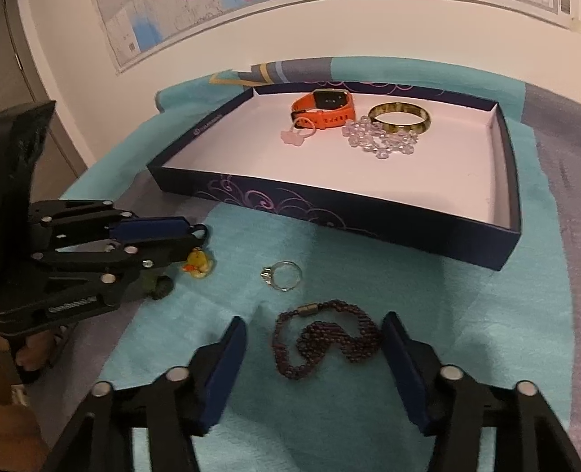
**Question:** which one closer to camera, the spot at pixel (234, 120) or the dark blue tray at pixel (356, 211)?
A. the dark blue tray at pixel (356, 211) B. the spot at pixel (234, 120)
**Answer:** A

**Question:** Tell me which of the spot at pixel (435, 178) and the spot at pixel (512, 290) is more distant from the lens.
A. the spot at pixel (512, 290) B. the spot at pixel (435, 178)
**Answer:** B

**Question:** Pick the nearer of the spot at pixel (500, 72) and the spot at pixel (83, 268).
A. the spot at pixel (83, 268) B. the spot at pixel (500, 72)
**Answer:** A

